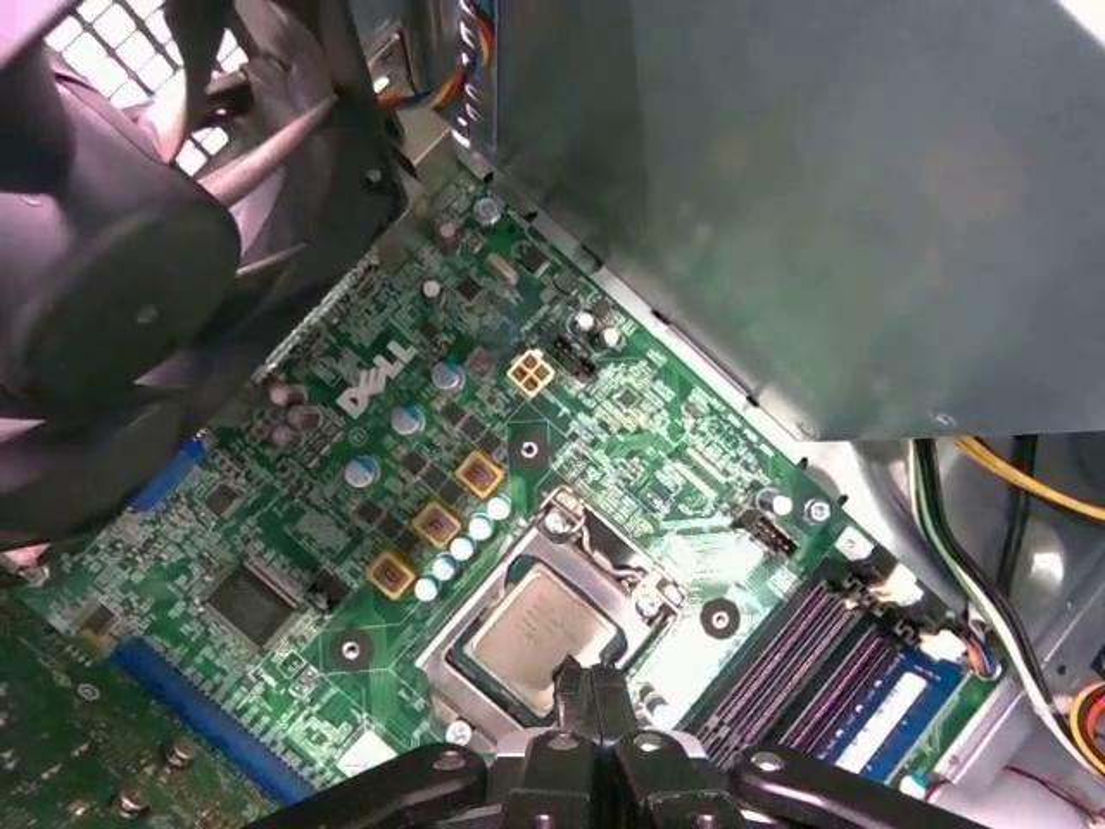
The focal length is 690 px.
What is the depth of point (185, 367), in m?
0.137
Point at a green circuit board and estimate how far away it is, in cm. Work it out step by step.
Position in the image: (624, 427)
Edge pixels: (270, 745), (646, 331)
Size in the image = √((646 − 270)² + (745 − 331)²) = 559 px
Real size ≈ 15.9 cm
Depth = focal length × real size / size in the image = 690 × 15.9 / 559 = 19.6 cm
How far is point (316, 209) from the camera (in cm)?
13.2
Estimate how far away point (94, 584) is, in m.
0.186
